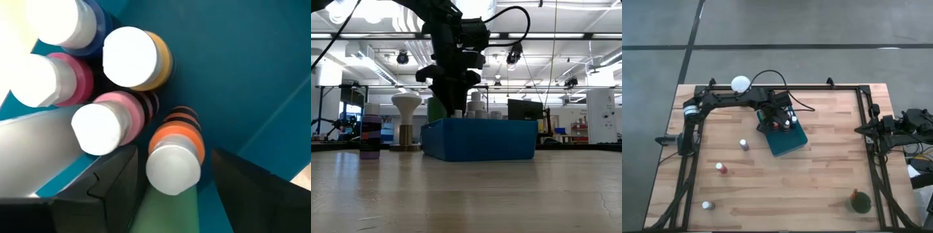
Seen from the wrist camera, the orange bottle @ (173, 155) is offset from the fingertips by 0.2 centimeters to the left.
